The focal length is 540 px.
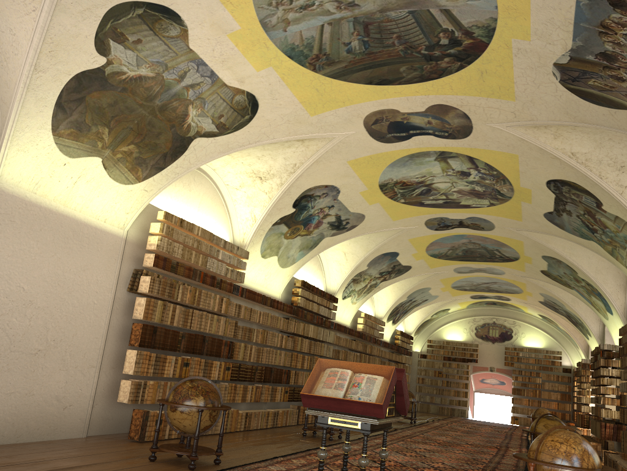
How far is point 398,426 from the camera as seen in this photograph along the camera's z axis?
22.2 metres

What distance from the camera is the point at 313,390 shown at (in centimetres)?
800

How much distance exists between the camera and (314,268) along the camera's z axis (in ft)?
70.9

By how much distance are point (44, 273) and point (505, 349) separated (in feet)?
104

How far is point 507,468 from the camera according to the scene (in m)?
13.2

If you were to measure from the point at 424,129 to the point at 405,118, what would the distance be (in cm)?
68

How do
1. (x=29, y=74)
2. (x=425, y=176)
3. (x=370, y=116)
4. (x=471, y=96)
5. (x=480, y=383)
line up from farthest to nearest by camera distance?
(x=480, y=383) > (x=425, y=176) > (x=370, y=116) > (x=471, y=96) > (x=29, y=74)

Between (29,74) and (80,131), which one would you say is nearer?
(29,74)

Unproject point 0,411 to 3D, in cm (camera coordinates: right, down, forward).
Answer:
(-513, 271, 891)

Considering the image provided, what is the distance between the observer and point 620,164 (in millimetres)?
11279

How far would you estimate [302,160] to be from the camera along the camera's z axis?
13.8m

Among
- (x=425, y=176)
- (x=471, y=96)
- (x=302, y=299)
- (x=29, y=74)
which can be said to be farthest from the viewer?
(x=302, y=299)

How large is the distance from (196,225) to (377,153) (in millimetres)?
4948

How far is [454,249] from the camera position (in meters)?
23.1

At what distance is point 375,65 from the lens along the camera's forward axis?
10.3m

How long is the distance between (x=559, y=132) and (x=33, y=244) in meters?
10.3

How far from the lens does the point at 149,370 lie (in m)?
11.5

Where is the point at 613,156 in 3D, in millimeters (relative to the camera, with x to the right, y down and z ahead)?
(6191, -1846, 11191)

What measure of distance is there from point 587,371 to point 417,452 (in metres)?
15.0

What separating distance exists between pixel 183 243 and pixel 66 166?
344 centimetres

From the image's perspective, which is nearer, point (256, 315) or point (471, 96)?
point (471, 96)

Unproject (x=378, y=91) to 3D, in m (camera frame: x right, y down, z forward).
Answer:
(1.33, -3.18, 11.17)
